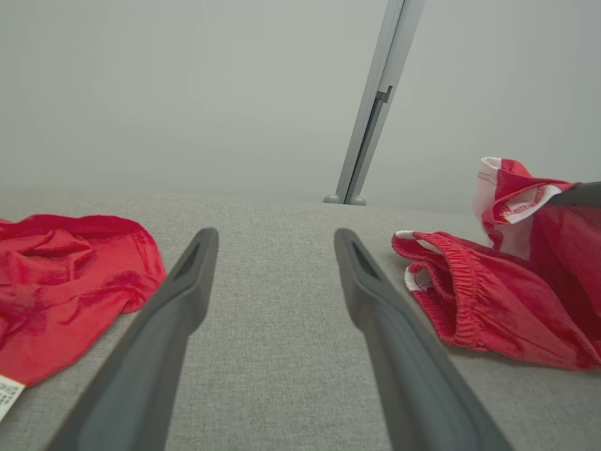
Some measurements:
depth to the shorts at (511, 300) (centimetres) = 23.1
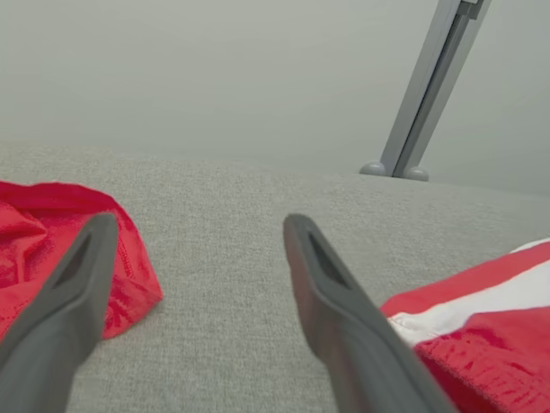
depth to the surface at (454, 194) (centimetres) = 40.7
